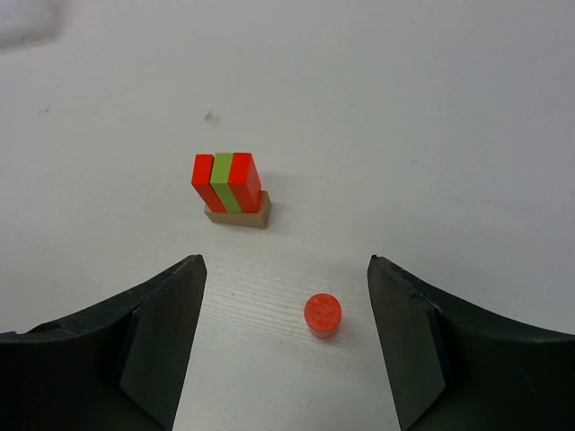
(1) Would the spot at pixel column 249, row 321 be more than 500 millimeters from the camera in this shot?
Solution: No
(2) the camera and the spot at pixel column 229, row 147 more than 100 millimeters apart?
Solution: Yes
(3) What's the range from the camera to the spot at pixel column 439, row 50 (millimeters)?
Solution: 358 millimeters
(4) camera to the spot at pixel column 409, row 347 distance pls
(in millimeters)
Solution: 96 millimeters
